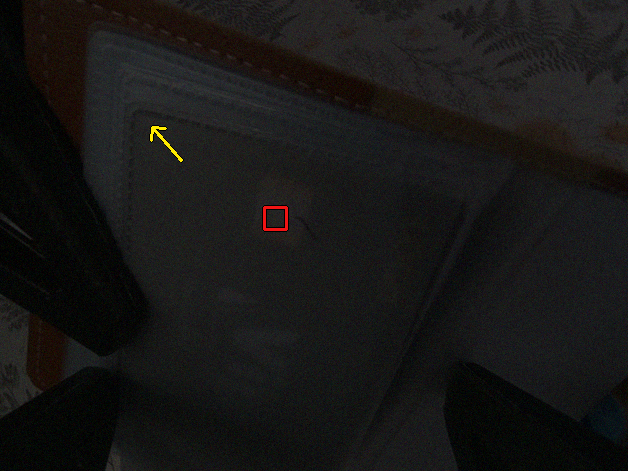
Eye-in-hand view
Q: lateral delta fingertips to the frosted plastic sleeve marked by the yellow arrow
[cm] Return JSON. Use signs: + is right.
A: {"right_cm": -2.1}
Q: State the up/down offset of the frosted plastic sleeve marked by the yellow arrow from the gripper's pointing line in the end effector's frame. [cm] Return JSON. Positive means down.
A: {"down_cm": -5.9}
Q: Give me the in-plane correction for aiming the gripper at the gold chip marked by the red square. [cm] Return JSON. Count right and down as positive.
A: {"right_cm": -0.2, "down_cm": -4.6}
